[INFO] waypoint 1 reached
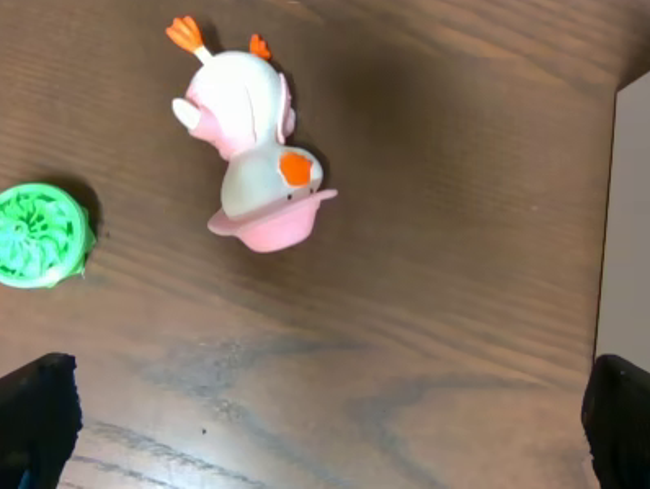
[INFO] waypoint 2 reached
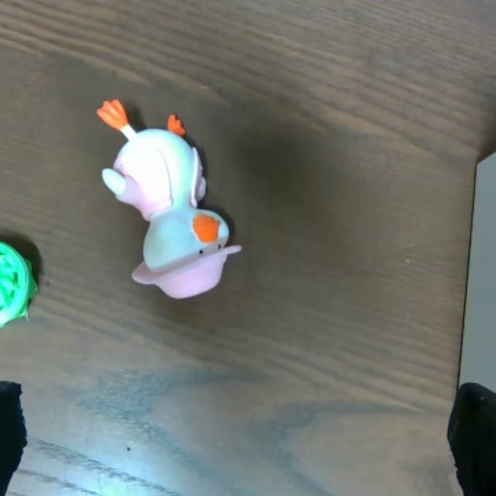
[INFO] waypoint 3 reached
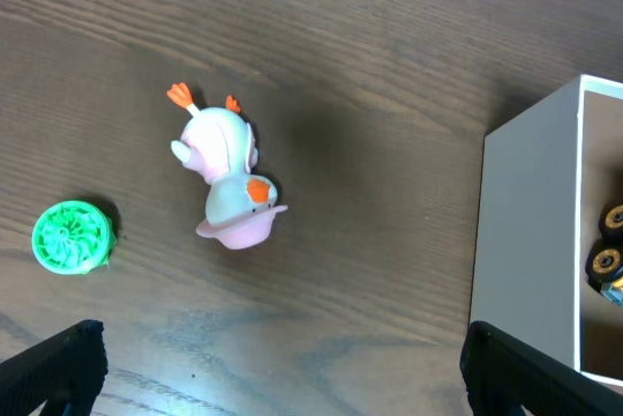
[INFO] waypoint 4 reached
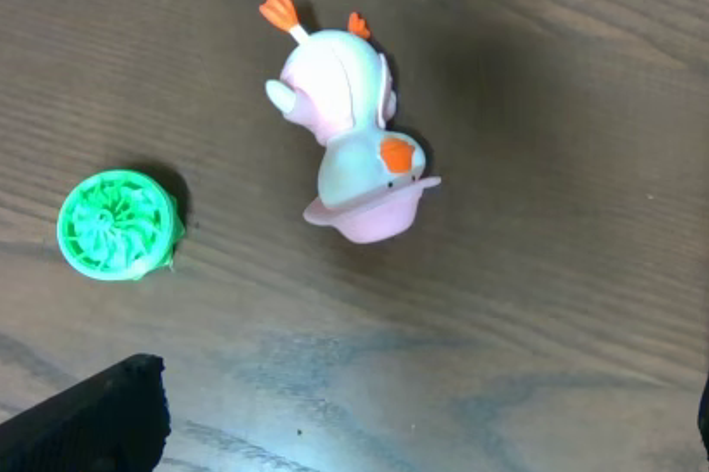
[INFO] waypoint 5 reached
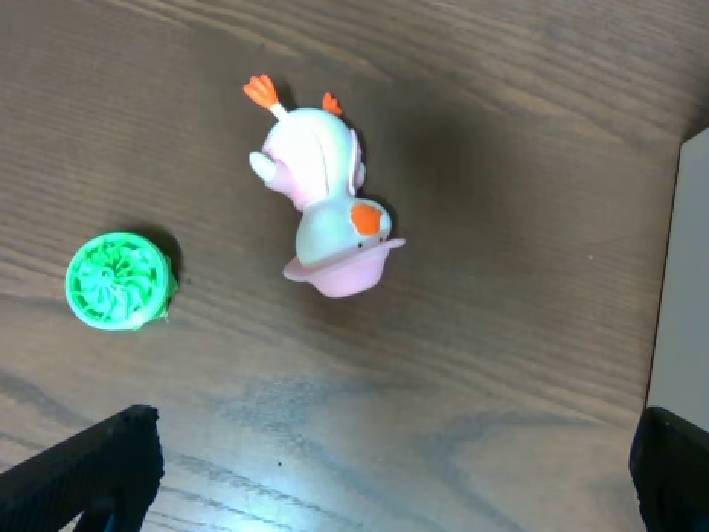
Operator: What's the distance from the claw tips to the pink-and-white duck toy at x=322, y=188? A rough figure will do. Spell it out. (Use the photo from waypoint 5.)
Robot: eighteen centimetres
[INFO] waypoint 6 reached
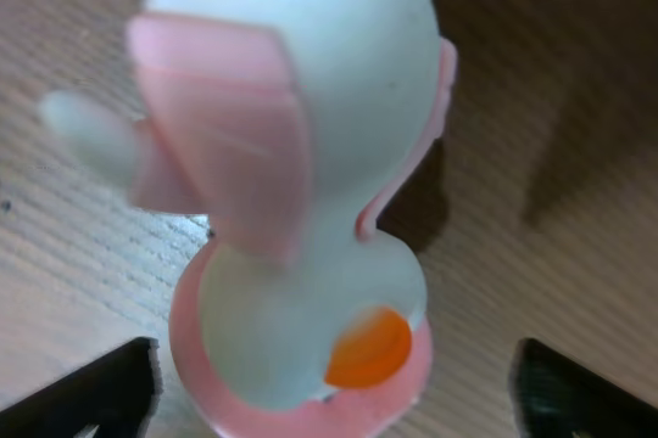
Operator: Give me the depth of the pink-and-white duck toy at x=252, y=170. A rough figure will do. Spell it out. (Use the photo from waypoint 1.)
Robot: twenty-five centimetres
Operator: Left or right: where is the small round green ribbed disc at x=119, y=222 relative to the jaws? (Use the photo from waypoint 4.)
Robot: left
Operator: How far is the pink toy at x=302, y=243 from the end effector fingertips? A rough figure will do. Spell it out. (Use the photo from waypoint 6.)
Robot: four centimetres
